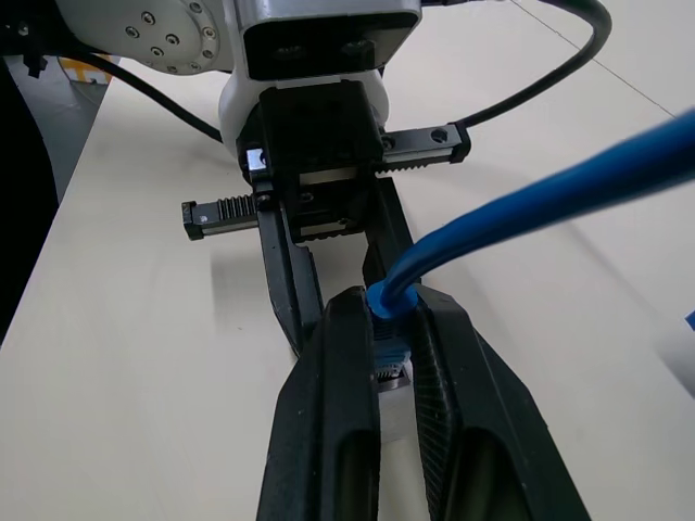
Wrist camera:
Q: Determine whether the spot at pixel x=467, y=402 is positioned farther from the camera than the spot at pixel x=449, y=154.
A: no
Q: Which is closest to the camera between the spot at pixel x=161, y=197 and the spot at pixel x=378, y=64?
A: the spot at pixel x=378, y=64
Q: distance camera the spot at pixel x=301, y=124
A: ~13.3 cm
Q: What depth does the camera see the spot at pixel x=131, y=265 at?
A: ~18.6 cm
